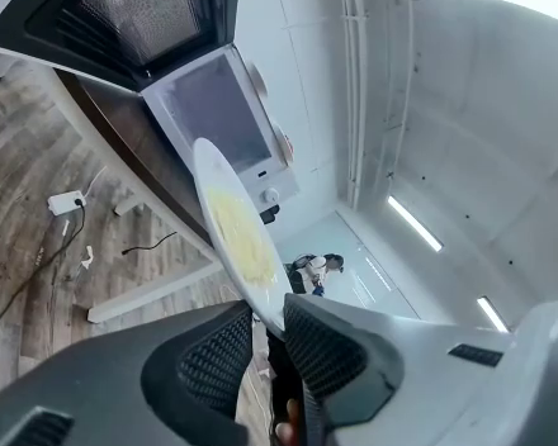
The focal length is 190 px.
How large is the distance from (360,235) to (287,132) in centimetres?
271.5

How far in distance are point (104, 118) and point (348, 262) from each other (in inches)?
164.53

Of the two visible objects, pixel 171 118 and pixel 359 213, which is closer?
pixel 171 118

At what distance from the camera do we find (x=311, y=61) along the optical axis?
2.009 meters

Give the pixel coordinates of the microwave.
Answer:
(218, 118)

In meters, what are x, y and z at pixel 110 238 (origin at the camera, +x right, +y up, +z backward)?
(-0.971, -0.119, -0.900)

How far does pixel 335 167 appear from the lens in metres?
3.748

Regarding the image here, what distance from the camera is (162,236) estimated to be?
4.806 ft

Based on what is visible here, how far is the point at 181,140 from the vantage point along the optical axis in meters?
0.384

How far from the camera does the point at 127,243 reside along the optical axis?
102.4cm

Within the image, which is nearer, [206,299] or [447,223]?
[206,299]

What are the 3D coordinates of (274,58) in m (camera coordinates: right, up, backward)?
(-0.041, 1.998, -1.840)

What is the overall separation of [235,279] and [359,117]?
10.162 ft

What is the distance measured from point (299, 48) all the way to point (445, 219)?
3.860m

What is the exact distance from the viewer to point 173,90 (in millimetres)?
425

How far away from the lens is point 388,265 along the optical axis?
3.669m

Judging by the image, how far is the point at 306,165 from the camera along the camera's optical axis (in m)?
3.400

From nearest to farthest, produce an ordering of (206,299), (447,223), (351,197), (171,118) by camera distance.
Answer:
(171,118) < (206,299) < (447,223) < (351,197)
